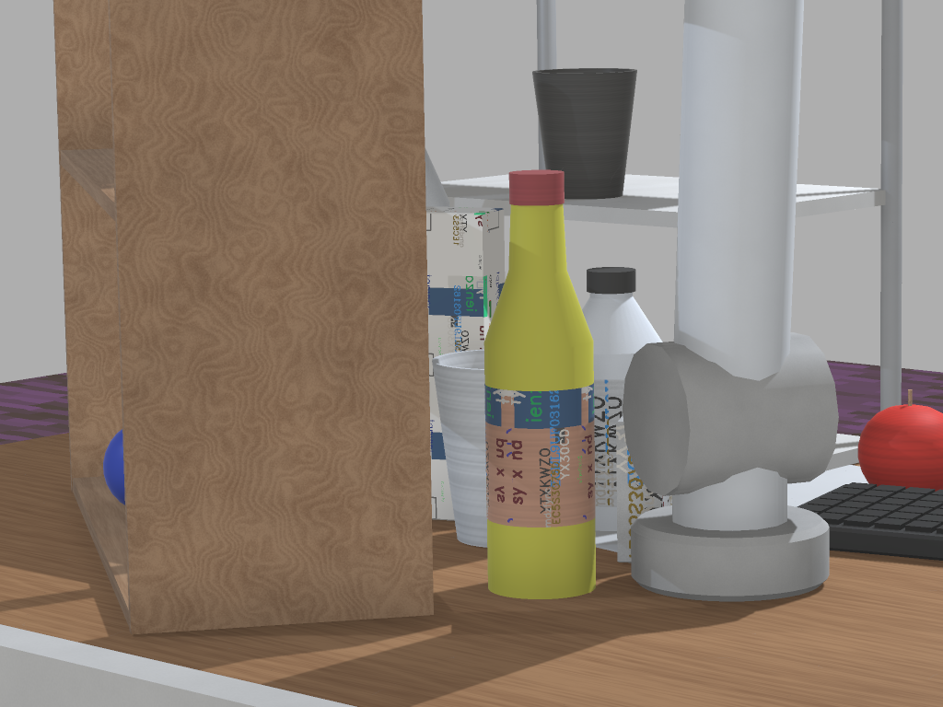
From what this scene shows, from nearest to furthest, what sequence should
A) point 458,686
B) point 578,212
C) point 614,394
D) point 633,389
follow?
1. point 458,686
2. point 633,389
3. point 614,394
4. point 578,212

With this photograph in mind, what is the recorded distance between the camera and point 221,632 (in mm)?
1536

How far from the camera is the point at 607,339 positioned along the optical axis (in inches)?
69.28

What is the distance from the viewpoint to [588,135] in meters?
1.935

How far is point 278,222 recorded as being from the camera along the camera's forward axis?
4.975ft

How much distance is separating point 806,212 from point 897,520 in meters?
0.283

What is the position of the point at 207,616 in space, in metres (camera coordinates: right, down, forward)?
(-0.138, 0.138, 1.537)

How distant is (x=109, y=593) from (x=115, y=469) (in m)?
0.161

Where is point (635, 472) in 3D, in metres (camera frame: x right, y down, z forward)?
(0.094, 0.068, 1.673)

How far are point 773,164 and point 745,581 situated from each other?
0.736ft

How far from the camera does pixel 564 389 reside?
158.6 centimetres

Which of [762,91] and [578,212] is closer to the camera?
[762,91]

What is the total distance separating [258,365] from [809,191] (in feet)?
1.884

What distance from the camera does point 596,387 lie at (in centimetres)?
176.0

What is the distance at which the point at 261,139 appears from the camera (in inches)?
59.39

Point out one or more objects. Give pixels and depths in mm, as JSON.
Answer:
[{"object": "cup", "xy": [586, 127], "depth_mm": 1934}]

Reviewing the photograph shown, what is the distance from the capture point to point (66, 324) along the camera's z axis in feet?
6.255
